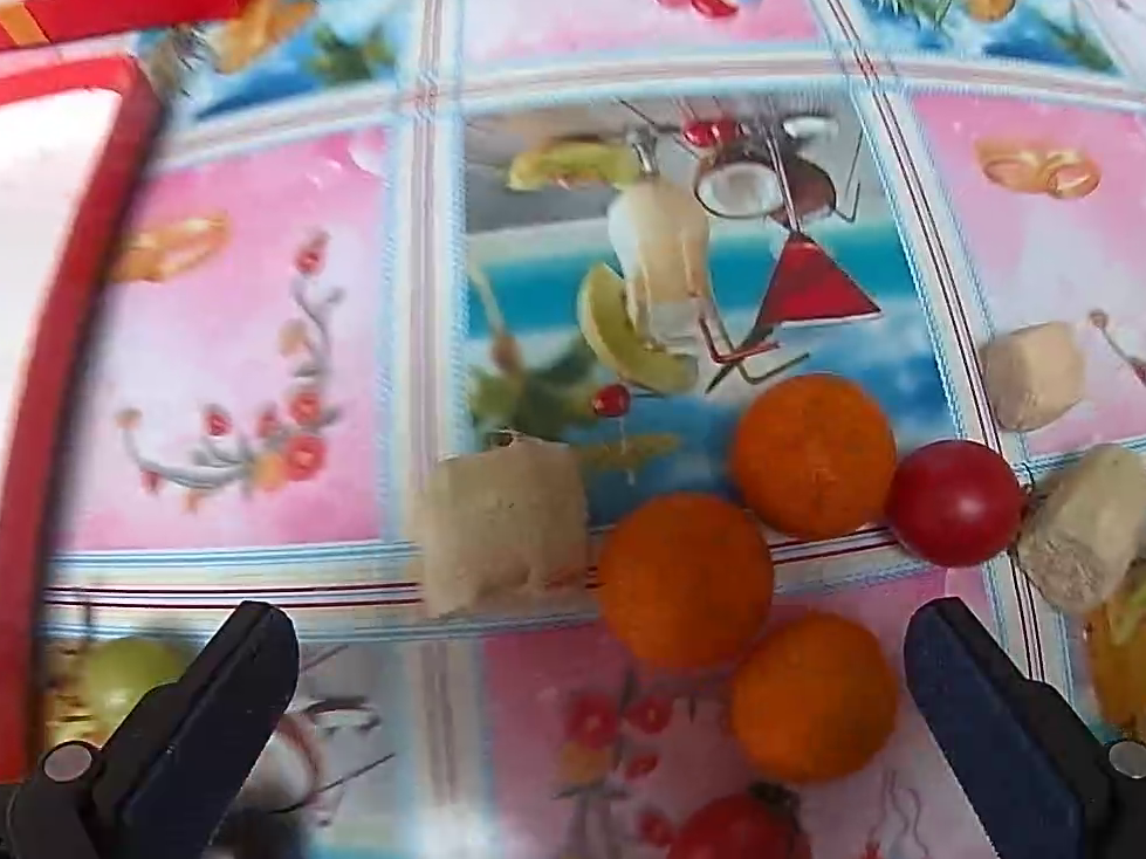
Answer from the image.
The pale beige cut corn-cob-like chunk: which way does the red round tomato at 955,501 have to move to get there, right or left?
left
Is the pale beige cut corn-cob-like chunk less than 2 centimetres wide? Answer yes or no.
No
